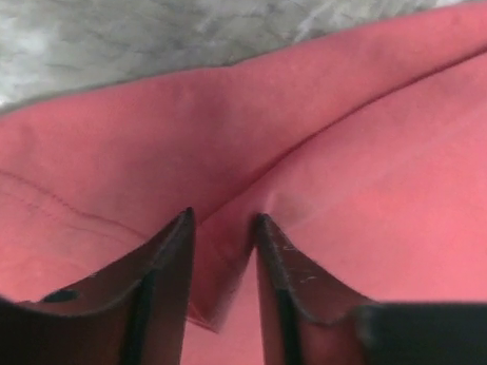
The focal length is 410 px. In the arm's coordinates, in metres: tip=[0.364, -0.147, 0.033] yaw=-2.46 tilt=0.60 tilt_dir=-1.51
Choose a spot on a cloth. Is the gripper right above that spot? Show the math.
Cloth: pixel (407, 146)
Where the gripper would land: (210, 201)
Error right in the image ≈ 0.089 m
Error up in the image ≈ 0.016 m
Image right, in the arm's axes = (cos(yaw), sin(yaw)) = (cos(-2.46), sin(-2.46)) = (-0.777, -0.630)
Image up, in the arm's axes = (-sin(yaw), cos(yaw)) = (0.630, -0.777)
Move = error right × image right + error up × image up = 0.089 × (-0.777, -0.630) + 0.016 × (0.630, -0.777) = (-0.059, -0.069) m
Target = tip + move = (0.364, -0.147) + (-0.059, -0.069) = (0.305, -0.216) m
Distance to move = √((-0.059)² + (-0.069)²) = 0.091 m
Lined up (within 0.02 m)? 0.091 ≥ 0.02, so no
